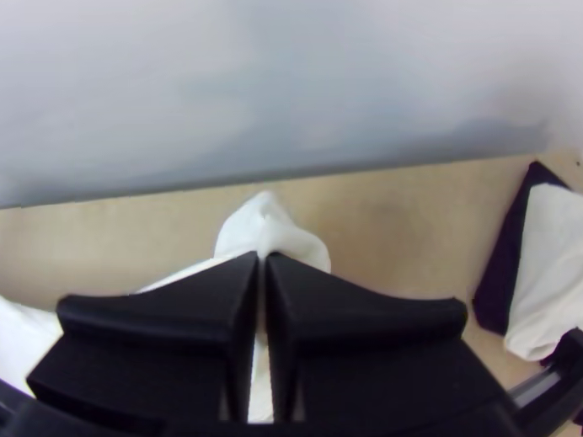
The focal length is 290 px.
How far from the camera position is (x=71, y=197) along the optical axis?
0.331 m

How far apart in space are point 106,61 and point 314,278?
225 millimetres

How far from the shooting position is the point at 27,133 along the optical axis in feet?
0.693

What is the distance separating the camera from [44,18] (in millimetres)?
113

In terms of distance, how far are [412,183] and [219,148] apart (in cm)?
19.3

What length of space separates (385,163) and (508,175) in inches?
6.17

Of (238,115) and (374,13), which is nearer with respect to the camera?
(374,13)

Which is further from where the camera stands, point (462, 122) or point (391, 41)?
point (462, 122)

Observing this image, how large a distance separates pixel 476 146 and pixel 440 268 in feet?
0.719

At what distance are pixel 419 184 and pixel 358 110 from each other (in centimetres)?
9.0

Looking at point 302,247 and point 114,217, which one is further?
point 114,217

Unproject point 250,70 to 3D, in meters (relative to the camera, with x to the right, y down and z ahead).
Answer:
(-0.031, -0.116, 0.204)

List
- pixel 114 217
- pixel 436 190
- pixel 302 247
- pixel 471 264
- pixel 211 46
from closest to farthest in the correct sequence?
pixel 302 247
pixel 211 46
pixel 471 264
pixel 436 190
pixel 114 217

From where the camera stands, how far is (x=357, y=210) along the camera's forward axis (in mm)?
245

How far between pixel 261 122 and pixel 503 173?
254 mm

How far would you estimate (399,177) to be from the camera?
0.251 meters

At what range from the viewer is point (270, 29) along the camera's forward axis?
17.2 centimetres

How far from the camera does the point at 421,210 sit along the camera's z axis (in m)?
0.236

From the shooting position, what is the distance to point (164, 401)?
30 millimetres

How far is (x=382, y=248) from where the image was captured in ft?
0.752

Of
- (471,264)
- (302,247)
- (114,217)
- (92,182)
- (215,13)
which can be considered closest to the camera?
(302,247)

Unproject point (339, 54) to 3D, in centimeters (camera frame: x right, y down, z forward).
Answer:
(4.0, -12.6, 19.8)

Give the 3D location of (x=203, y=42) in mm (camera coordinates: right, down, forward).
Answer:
(-62, -126, 174)
